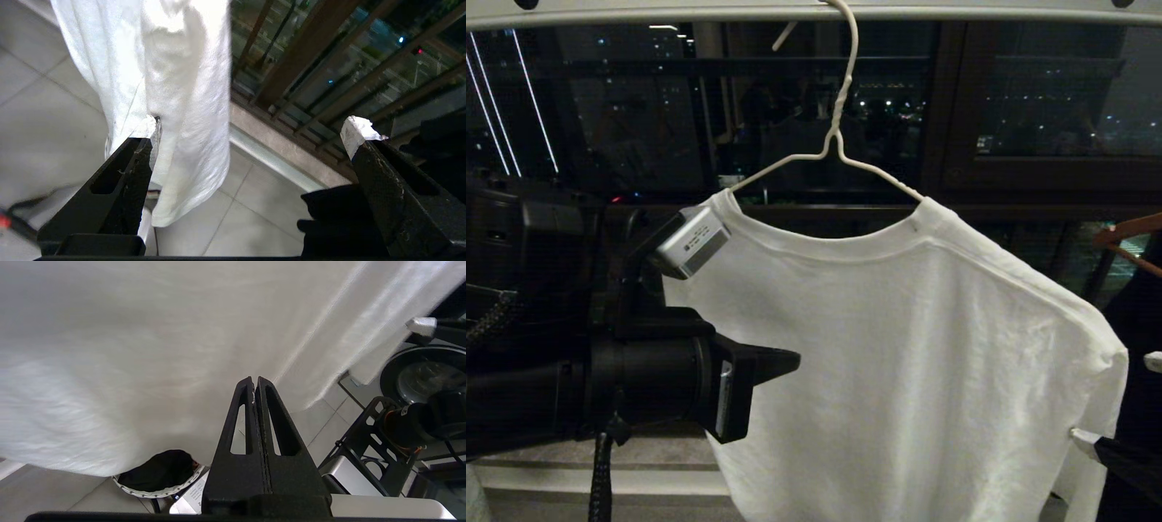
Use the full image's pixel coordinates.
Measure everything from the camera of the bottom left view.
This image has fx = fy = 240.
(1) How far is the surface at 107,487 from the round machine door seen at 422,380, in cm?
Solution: 164.9
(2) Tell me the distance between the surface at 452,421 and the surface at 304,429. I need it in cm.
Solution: 94.6
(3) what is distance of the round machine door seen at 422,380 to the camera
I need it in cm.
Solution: 126.8
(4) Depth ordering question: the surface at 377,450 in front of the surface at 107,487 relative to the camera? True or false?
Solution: true
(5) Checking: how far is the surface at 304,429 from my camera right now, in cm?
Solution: 133.5
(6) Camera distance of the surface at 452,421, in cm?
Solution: 40.2
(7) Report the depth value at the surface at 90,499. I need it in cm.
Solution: 98.6
